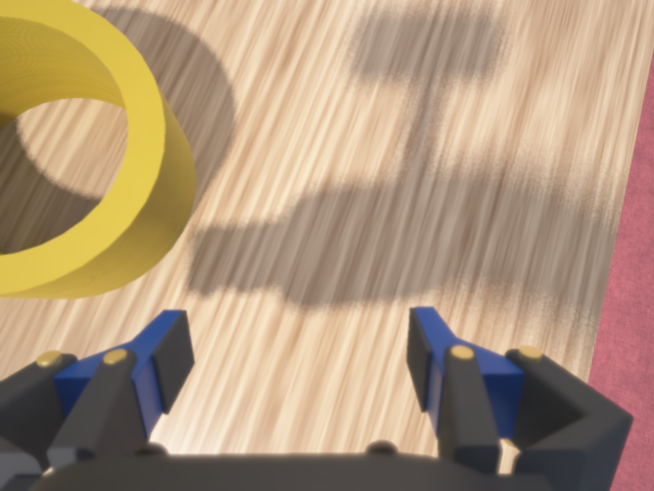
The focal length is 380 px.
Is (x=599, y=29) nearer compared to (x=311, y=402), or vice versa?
(x=311, y=402)

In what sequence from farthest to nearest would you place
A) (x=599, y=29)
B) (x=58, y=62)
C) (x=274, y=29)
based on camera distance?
(x=599, y=29) → (x=274, y=29) → (x=58, y=62)

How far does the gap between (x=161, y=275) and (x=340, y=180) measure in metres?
0.088

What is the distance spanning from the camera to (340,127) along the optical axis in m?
0.180

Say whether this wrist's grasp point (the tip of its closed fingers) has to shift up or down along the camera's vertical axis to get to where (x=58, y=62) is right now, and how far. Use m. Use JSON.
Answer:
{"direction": "up", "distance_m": 0.095}

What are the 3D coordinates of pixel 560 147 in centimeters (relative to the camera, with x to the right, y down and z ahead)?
(11.9, -5.0, 19.4)

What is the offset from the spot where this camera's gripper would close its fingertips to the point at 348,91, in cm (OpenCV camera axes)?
(1.9, -10.1, 6.9)

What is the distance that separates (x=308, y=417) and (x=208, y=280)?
0.232 feet

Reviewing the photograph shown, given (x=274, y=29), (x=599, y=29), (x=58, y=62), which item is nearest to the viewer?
(x=58, y=62)

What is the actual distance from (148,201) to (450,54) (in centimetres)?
16.3

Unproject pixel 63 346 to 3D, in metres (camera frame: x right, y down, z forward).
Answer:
(-0.104, 0.040, 0.151)

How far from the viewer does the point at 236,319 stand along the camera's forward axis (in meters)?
0.161

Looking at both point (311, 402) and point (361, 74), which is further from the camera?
point (361, 74)

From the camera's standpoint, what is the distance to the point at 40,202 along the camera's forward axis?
158 millimetres

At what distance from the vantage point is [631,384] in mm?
1070

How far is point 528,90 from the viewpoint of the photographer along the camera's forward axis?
0.197 metres

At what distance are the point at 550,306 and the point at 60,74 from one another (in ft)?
0.762

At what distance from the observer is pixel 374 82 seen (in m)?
0.186

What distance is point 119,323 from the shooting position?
0.507 ft

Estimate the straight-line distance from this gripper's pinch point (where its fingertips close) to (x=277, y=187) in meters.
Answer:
0.079

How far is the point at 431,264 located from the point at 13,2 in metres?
0.179

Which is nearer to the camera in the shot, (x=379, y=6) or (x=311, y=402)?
(x=311, y=402)

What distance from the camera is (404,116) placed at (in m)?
0.186

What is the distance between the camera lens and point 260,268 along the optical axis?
165 mm

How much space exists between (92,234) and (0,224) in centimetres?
7.5

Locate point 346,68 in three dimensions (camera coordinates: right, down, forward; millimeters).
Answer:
(10, -86, 186)
